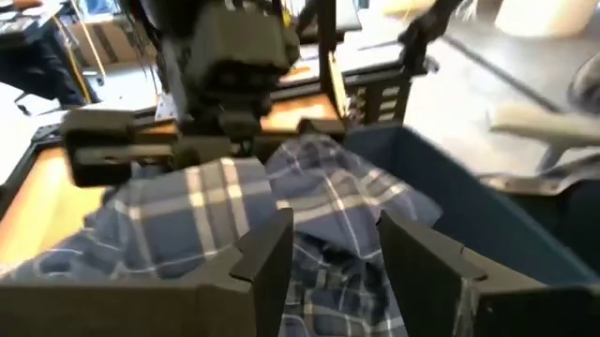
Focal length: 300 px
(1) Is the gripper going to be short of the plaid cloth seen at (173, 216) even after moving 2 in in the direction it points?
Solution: No.
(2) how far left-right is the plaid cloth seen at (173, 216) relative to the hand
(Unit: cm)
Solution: Left by 6.7 cm.
